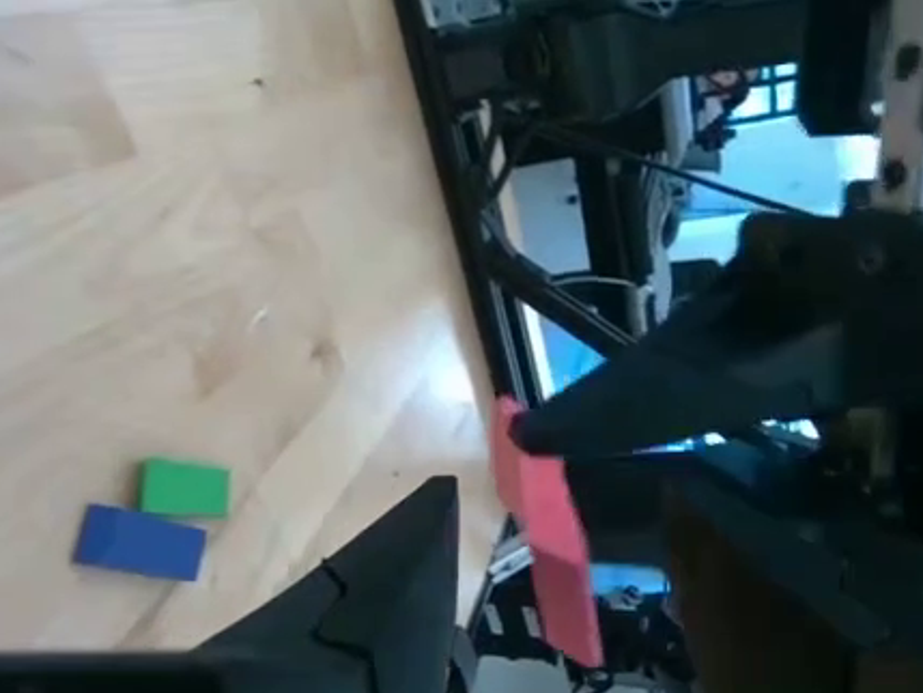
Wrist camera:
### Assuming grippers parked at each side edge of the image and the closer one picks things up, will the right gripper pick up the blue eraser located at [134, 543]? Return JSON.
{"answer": "no"}

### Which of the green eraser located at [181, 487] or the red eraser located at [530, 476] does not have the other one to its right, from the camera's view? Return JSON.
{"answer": "the red eraser"}

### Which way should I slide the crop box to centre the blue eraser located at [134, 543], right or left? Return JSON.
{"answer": "left"}

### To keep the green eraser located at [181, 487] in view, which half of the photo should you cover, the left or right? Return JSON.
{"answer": "right"}

